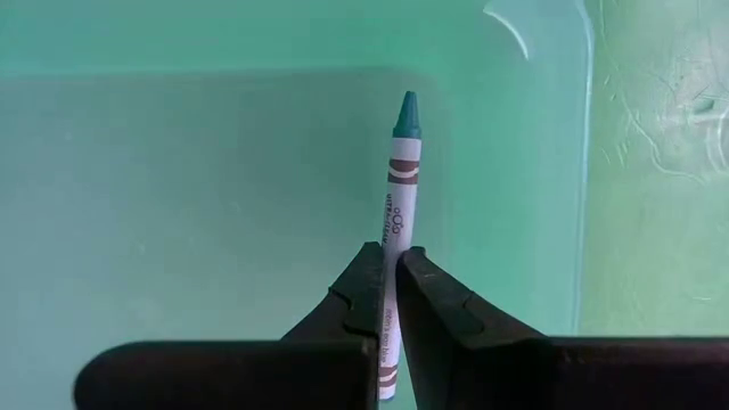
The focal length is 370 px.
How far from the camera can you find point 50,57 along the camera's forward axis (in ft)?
0.41

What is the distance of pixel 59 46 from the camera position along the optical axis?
0.12 meters

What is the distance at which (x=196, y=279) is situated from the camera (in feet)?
0.45

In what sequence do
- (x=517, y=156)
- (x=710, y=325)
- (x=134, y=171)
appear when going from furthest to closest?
(x=710, y=325) → (x=517, y=156) → (x=134, y=171)

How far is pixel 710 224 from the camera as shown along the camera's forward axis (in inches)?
6.63

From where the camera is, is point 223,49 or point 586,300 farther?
point 586,300

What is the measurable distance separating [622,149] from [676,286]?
0.07 metres

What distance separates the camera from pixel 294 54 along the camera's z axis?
5.31 inches

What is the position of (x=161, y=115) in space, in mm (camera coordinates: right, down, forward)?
(-70, -30, 130)

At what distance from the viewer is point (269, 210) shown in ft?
0.45

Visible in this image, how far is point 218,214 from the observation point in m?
0.14

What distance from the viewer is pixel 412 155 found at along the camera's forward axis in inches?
3.92

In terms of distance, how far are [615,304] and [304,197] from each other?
14.8cm

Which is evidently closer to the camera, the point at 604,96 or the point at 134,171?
the point at 134,171

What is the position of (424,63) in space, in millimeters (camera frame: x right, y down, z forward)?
(24, -53, 141)

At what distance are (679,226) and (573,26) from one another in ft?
0.34

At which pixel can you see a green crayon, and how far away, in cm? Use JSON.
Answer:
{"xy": [399, 194], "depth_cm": 9.9}

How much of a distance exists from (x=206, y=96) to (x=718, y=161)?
0.22 m
